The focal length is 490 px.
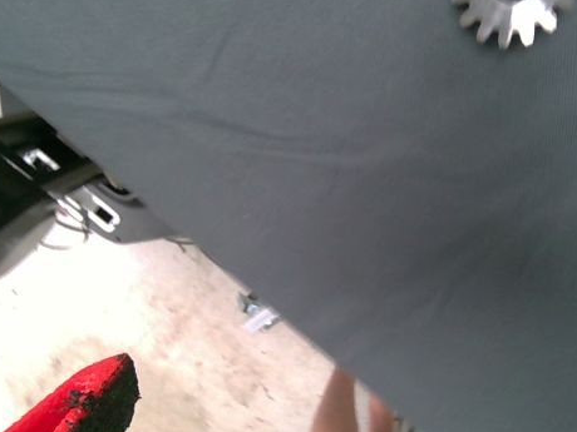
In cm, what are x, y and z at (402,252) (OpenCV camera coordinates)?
(5.9, 1.9, 24.6)

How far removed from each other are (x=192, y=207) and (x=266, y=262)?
0.050m

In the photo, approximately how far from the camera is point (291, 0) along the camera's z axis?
0.669ft

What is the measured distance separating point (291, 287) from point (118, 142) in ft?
0.391

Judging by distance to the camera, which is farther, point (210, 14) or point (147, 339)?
point (147, 339)

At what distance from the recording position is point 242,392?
181.9 cm

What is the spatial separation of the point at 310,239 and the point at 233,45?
0.101m

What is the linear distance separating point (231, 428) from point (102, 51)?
1.991 meters

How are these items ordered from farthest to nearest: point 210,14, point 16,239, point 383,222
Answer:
point 16,239 → point 383,222 → point 210,14

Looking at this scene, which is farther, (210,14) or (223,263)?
(223,263)

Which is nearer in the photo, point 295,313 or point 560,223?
point 560,223

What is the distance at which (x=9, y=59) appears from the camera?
0.817ft

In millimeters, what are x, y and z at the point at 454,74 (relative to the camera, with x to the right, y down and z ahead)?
(69, -59, 200)

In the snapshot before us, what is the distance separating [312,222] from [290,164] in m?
0.033

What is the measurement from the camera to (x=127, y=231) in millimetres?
1048

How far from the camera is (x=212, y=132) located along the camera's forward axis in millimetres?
241

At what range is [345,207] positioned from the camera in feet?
0.797

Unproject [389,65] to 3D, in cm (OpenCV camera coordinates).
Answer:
(4.3, -6.3, 20.5)

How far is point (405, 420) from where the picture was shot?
0.305m

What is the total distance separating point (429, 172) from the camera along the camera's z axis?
0.730ft

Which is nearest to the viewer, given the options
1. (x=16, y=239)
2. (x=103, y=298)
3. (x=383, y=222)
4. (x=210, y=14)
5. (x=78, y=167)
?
(x=210, y=14)

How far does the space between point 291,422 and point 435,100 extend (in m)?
1.851

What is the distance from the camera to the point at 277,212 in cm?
25.4
